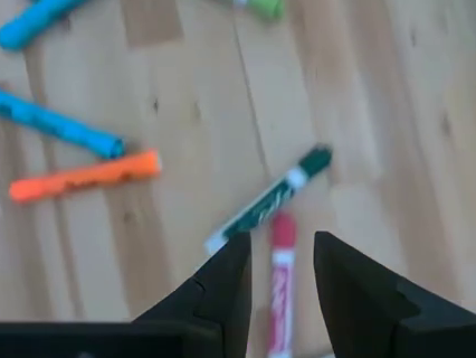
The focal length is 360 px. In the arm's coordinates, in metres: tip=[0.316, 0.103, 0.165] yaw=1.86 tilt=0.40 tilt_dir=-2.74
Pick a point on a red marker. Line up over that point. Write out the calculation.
Red marker: at (279, 291)
Going straight down, the gripper lands at: (272, 215)
Error right in the picture ~ 0.005 m
Error up in the picture ~ -0.057 m
Picture right, in the arm's axes = (cos(yaw), sin(yaw)) = (cos(1.86), sin(1.86)) = (-0.285, 0.958)
Picture up, in the arm's axes = (-sin(yaw), cos(yaw)) = (-0.958, -0.285)
Move = error right * picture right + error up * picture up = 0.005 * (-0.285, 0.958) + (-0.057) * (-0.958, -0.285) = (0.053, 0.021) m
Goal = tip + move = (0.316, 0.103) + (0.053, 0.021) = (0.369, 0.124) m
Distance to move = sqrt(0.053**2 + 0.021**2) = 0.057 m
Lined up to begin with (within 0.02 m)? 0.057 >= 0.02, so no
